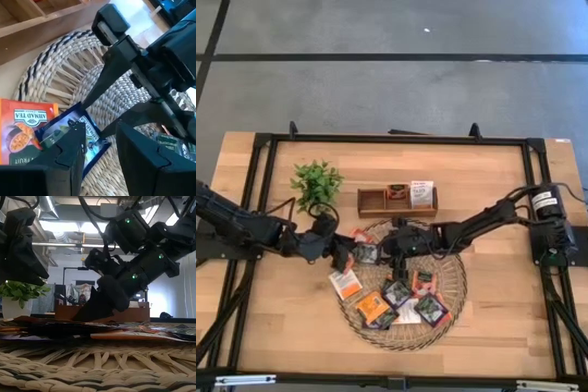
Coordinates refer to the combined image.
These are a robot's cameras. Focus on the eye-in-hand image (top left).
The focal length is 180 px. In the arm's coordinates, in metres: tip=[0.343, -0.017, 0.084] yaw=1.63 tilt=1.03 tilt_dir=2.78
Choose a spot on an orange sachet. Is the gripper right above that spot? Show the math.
Orange sachet: at (17, 130)
Where the gripper would land: (40, 157)
Offset right in the picture ≈ -0.028 m
Offset up in the picture ≈ 0.020 m
Picture right, in the arm's axes = (cos(yaw), sin(yaw)) = (cos(1.63), sin(1.63)) = (-0.059, 0.998)
Picture up, in the arm's axes = (-sin(yaw), cos(yaw)) = (-0.998, -0.059)
Move = offset right × picture right + offset up × picture up = -0.028 × (-0.059, 0.998) + 0.020 × (-0.998, -0.059) = (-0.018, -0.029) m
New position = tip + move = (0.343, -0.017) + (-0.018, -0.029) = (0.325, -0.046) m
Distance to move = √((-0.018)² + (-0.029)²) = 0.034 m
Lined up (within 0.02 m)? 0.034 ≥ 0.02, so no
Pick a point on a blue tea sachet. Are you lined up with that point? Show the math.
Blue tea sachet: at (93, 148)
Where the gripper would land: (40, 157)
Offset right in the picture ≈ 0.058 m
Offset up in the picture ≈ 0.017 m
Picture right, in the arm's axes = (cos(yaw), sin(yaw)) = (cos(1.63), sin(1.63)) = (-0.059, 0.998)
Picture up, in the arm's axes = (-sin(yaw), cos(yaw)) = (-0.998, -0.059)
Move = offset right × picture right + offset up × picture up = 0.058 × (-0.059, 0.998) + 0.017 × (-0.998, -0.059) = (-0.020, 0.057) m
New position = tip + move = (0.343, -0.017) + (-0.020, 0.057) = (0.323, 0.040) m
Distance to move = √((-0.020)² + 0.057²) = 0.060 m
Lined up (within 0.02 m)? 0.060 ≥ 0.02, so no
